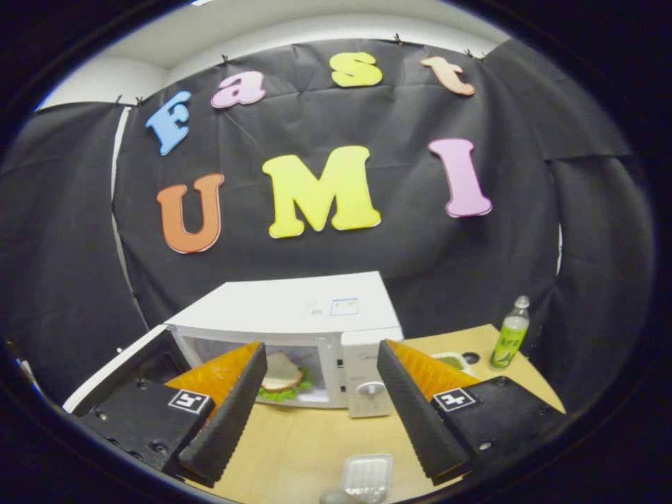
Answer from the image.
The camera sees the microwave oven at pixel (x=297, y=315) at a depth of 358 millimetres.
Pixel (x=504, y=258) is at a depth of 644 millimetres.
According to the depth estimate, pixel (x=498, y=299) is 667 millimetres from the camera.
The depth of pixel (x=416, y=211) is 669 millimetres.
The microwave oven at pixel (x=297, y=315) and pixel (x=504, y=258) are 740 millimetres apart.
